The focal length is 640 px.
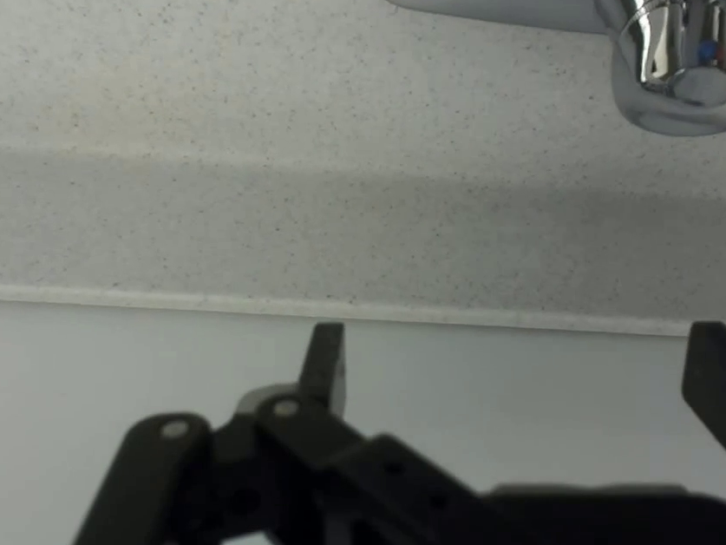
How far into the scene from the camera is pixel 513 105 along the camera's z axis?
0.349 metres

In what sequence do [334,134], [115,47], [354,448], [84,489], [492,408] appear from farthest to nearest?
[334,134] > [115,47] > [492,408] > [84,489] > [354,448]

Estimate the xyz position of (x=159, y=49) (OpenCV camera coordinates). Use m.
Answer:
(-0.104, -0.114, 0.328)

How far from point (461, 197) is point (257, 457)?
291mm

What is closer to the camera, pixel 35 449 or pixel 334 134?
pixel 35 449

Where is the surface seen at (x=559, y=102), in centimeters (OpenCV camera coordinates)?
(10.9, -9.4, 34.6)

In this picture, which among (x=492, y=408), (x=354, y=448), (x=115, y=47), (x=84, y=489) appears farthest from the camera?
(x=115, y=47)

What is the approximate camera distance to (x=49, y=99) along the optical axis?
35.6 cm

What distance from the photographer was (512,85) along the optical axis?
338 mm

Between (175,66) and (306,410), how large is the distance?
272mm

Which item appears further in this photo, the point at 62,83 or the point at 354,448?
the point at 62,83

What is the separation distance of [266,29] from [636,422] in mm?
263

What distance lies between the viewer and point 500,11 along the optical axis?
29.2 centimetres

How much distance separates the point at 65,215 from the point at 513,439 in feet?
0.857

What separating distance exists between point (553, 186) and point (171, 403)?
25.6 centimetres

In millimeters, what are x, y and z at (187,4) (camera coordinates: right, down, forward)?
(-84, -129, 309)

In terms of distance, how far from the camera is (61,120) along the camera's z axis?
0.368m

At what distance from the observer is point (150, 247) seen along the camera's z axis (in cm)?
34.3

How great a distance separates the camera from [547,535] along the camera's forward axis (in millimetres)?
80

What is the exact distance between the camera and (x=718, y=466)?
28.3 cm

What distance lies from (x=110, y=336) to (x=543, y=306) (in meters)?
0.221

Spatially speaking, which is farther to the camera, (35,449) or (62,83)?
(62,83)

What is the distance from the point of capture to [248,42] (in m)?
0.324
